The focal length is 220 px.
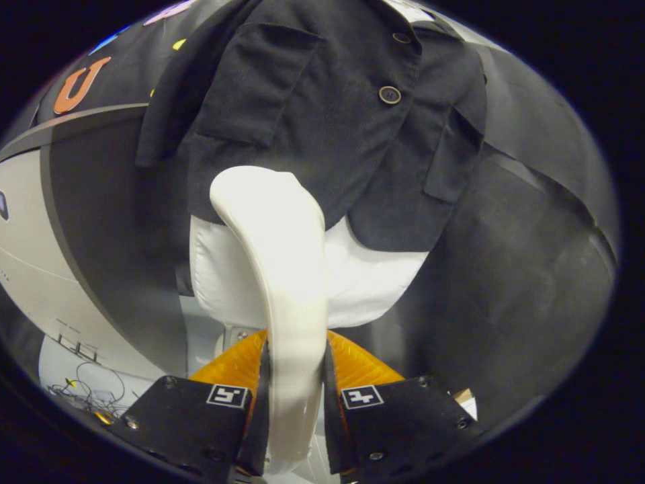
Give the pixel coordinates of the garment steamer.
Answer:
[283,269]

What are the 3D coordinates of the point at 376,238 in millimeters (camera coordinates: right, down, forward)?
(66, -4, 260)

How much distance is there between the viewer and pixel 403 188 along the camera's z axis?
0.741 ft

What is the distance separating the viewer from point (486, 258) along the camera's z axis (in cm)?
41.5

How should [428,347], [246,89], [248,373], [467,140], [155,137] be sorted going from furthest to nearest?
1. [428,347]
2. [467,140]
3. [155,137]
4. [246,89]
5. [248,373]

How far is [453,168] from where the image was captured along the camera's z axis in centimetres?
22.3

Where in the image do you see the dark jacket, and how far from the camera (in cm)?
(330,120), 15.5 cm

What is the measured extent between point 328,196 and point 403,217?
108 mm

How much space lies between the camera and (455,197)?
0.819 ft

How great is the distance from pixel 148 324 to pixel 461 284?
719mm

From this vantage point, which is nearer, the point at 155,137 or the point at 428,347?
the point at 155,137

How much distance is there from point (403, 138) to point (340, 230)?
13.8 centimetres

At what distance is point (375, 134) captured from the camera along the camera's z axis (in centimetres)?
17.3

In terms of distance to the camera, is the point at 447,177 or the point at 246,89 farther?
the point at 447,177

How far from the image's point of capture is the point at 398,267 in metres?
0.292

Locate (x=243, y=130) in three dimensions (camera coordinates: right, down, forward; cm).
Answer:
(-6.2, -10.6, 14.6)

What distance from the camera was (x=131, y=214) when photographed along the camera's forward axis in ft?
0.652

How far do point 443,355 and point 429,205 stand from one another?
46.1 centimetres

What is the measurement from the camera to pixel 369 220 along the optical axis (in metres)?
0.242
